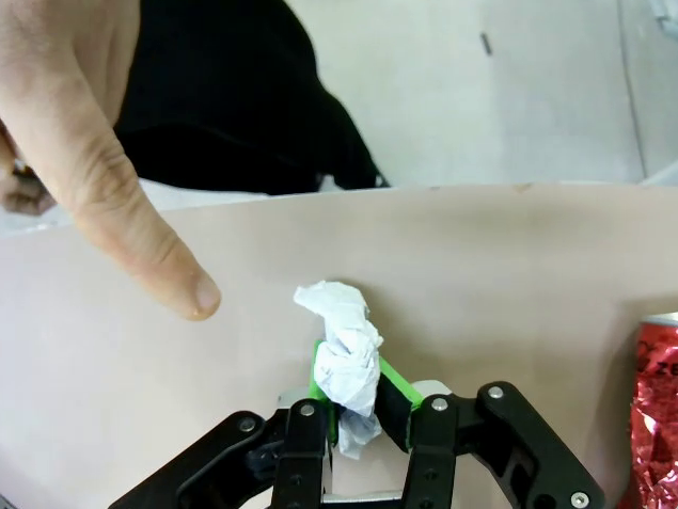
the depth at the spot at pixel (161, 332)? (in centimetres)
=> It's 18.2 cm away.
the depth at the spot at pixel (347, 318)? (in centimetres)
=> It's 12.8 cm away.
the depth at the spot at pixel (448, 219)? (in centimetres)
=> It's 14.8 cm away.
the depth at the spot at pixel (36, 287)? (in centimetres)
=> It's 21.9 cm away.
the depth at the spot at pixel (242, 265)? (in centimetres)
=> It's 17.2 cm away.
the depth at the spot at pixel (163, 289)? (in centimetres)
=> It's 11.0 cm away.
